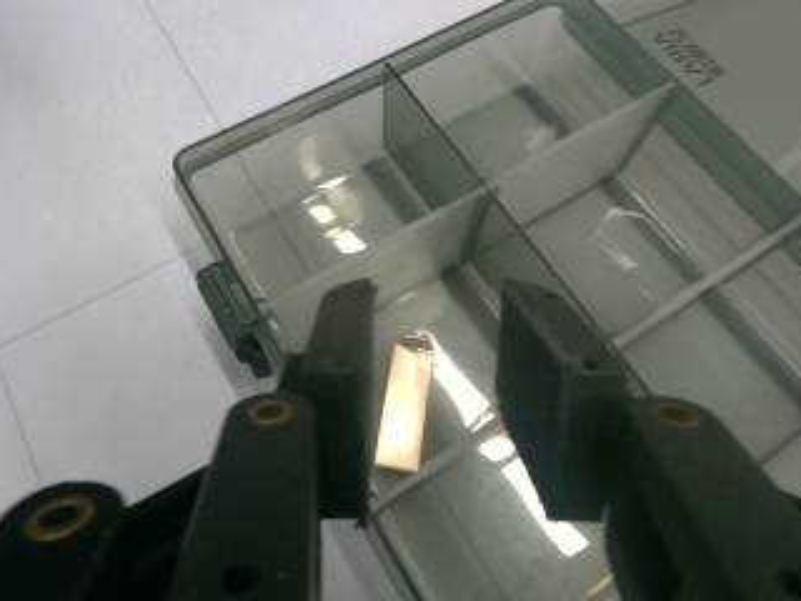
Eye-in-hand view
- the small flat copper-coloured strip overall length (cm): 4
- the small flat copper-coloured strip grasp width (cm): 1
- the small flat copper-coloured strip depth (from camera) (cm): 15
